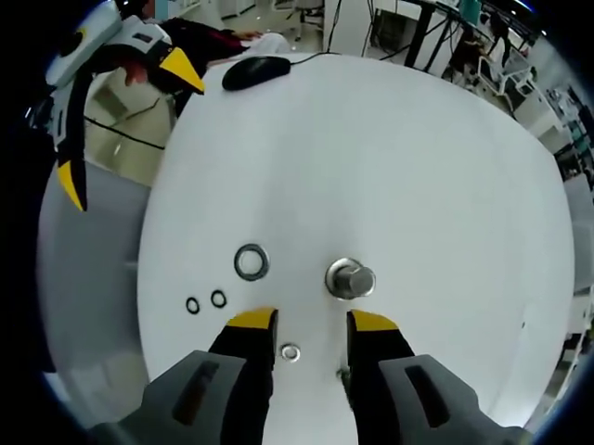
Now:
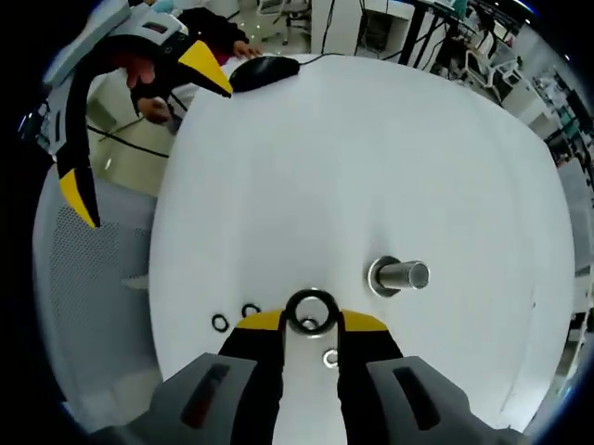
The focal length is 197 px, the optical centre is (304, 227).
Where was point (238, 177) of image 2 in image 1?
[220, 174]
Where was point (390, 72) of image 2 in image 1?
[387, 72]
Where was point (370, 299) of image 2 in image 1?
[328, 300]
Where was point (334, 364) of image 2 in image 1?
[294, 359]
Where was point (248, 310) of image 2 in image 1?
[216, 296]
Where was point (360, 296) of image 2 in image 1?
[319, 295]
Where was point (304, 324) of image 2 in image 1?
hidden
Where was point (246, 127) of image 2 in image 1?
[233, 126]
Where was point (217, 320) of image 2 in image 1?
[190, 302]
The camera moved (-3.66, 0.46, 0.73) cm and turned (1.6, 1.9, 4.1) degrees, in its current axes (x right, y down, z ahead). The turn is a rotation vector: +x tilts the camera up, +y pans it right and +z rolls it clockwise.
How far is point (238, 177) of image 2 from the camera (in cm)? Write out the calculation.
In image 1: (220, 174)
Lens distortion: too large to triangulate
Depth ≈ 19.7 cm
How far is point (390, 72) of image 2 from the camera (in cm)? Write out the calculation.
In image 1: (387, 72)
Lens distortion: too large to triangulate
Depth ≈ 24.5 cm
